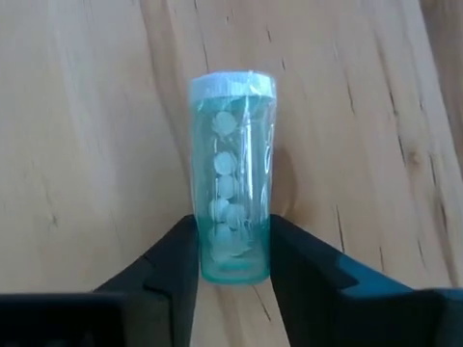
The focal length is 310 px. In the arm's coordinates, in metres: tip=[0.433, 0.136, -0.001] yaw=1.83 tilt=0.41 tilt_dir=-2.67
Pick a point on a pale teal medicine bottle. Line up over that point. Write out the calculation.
Pale teal medicine bottle: pixel (231, 183)
Spot straight below the gripper: (237, 226)
Offset right in the picture ≈ -0.001 m
Offset up in the picture ≈ 0.015 m
Picture right, in the arm's axes = (cos(yaw), sin(yaw)) = (cos(1.83), sin(1.83)) = (-0.256, 0.967)
Picture up, in the arm's axes = (-sin(yaw), cos(yaw)) = (-0.967, -0.256)
Move = offset right * picture right + offset up * picture up = -0.001 * (-0.256, 0.967) + 0.015 * (-0.967, -0.256) = (-0.014, -0.005) m
Target = tip + move = (0.433, 0.136) + (-0.014, -0.005) = (0.419, 0.131) m
Distance to move = sqrt((-0.014)^2 + (-0.005)^2) = 0.015 m
Already lined up (within 0.02 m)? 0.015 < 0.02, so yes
